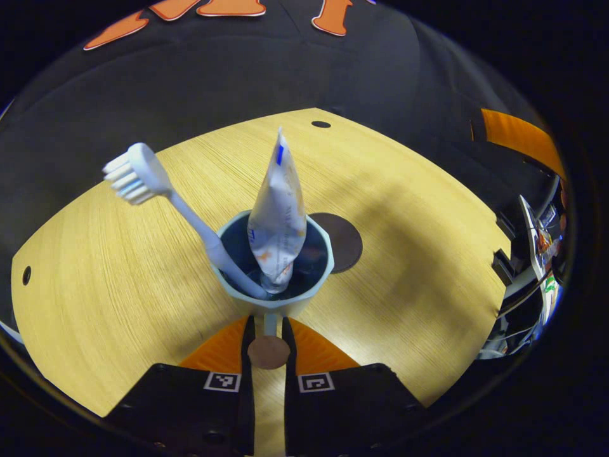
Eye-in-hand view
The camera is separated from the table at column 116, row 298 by 6.3 inches.
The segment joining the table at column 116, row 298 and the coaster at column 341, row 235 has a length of 12.6 inches.
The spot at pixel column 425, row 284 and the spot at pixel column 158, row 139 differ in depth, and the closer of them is the spot at pixel column 425, row 284.
